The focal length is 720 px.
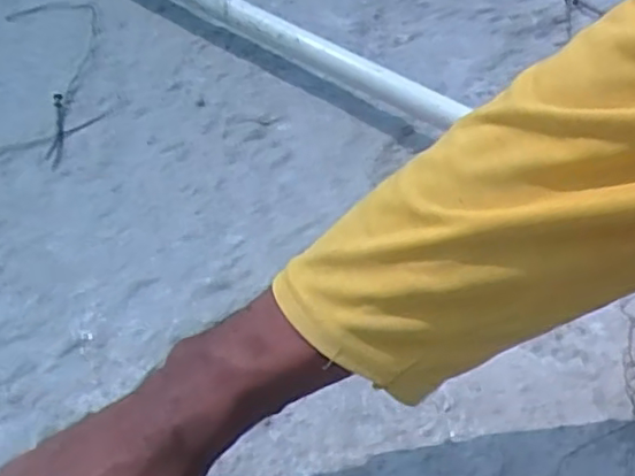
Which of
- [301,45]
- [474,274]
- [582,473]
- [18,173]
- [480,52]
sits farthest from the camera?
[480,52]

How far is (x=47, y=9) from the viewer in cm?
70.0

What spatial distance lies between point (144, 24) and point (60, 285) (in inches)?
12.45

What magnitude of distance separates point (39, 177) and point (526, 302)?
41.4 cm

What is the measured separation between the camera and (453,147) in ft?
0.947

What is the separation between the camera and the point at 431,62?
2.239 ft

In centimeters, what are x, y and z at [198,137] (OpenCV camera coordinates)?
(-10.0, -8.4, 60.4)

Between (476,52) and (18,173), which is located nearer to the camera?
(18,173)

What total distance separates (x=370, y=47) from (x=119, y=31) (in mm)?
243

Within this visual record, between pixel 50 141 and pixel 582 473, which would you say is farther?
pixel 50 141

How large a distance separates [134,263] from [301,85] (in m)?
0.239

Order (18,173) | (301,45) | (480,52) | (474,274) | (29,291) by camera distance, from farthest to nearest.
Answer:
(480,52) > (301,45) > (18,173) > (29,291) > (474,274)

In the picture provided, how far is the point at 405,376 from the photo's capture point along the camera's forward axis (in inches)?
12.29

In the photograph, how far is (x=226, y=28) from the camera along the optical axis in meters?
0.676

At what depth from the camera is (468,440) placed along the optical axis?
1.486ft

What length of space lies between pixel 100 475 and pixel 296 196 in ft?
0.962

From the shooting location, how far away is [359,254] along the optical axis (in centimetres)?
29.7

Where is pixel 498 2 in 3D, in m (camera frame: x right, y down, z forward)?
(0.188, -0.244, 0.746)

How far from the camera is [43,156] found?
57.7 cm

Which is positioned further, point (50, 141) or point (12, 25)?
point (12, 25)

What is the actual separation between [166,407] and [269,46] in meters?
0.406

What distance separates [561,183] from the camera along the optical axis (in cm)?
26.6

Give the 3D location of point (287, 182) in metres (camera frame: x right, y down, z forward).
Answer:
(-0.024, -0.045, 0.579)
